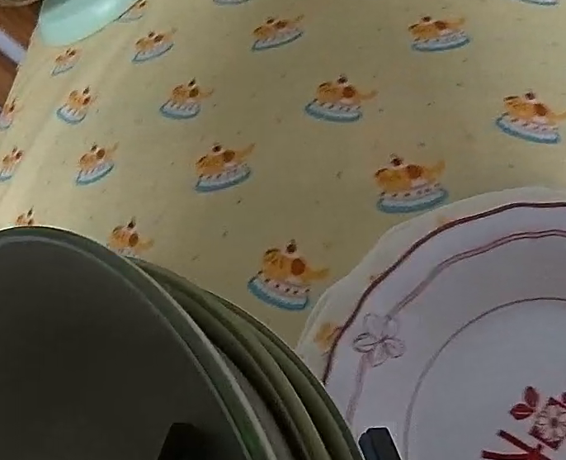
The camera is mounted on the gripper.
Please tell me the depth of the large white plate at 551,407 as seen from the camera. 0.173 metres
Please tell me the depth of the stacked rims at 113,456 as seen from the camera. 0.127 metres
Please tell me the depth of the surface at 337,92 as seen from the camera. 0.310 metres
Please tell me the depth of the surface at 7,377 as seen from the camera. 0.118 metres
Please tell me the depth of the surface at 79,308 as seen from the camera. 0.112 metres
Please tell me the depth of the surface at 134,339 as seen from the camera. 0.117 metres
